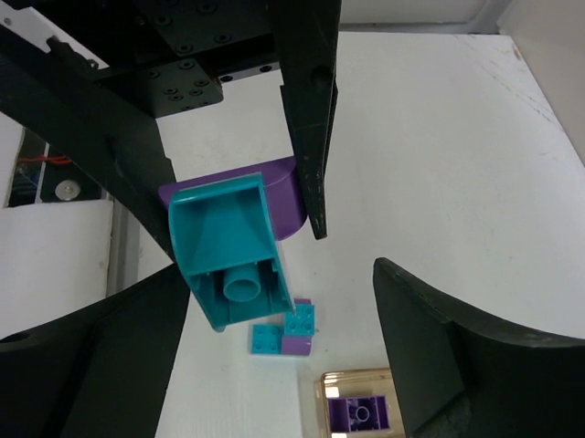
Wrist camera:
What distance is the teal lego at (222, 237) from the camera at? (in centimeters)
approximately 12.3cm
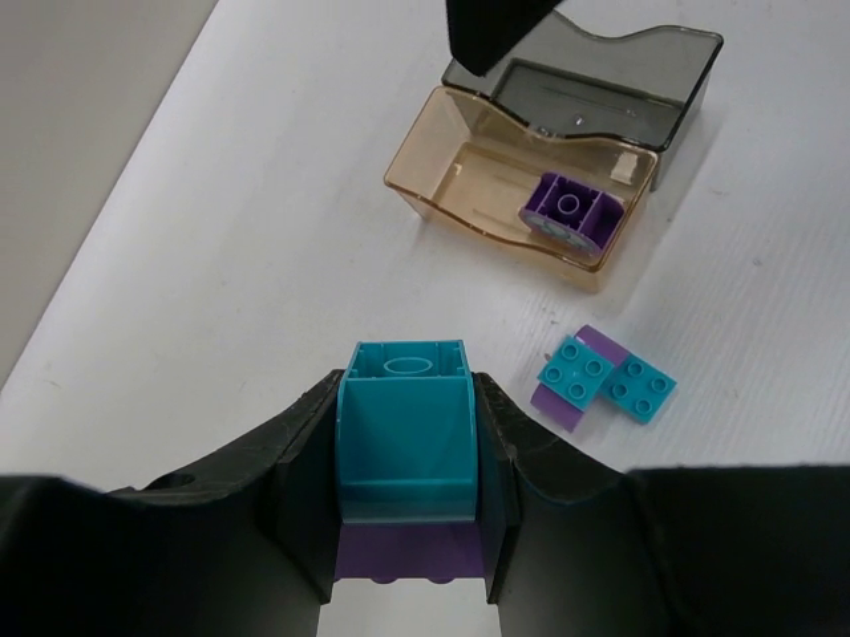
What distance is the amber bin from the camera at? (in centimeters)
approximately 41.0cm
